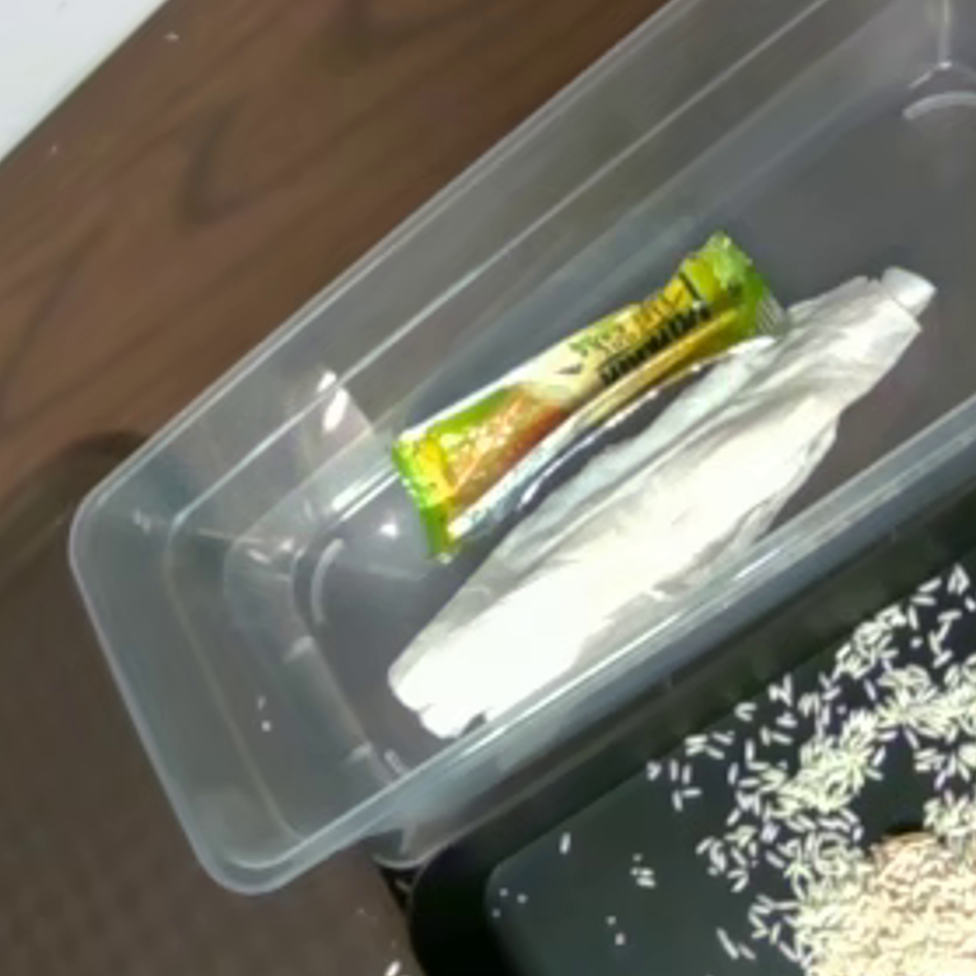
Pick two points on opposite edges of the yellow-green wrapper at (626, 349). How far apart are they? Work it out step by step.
Real size: about 13.2 cm
Opposite edges: (416, 501), (751, 261)
Apparent size = sqrt((751 - 416)^2 + (501 - 261)^2) = 412 px
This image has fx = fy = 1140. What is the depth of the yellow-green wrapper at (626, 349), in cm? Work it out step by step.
Depth = focal length * real size / apparent size = 1140 * 13.2 / 412 = 36.5 cm
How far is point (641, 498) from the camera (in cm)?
35.1
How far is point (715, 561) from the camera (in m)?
0.352
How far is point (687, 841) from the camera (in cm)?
35.9
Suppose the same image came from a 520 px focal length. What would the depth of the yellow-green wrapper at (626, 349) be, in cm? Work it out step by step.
Depth = focal length * real size / apparent size = 520 * 13.2 / 412 = 16.7 cm
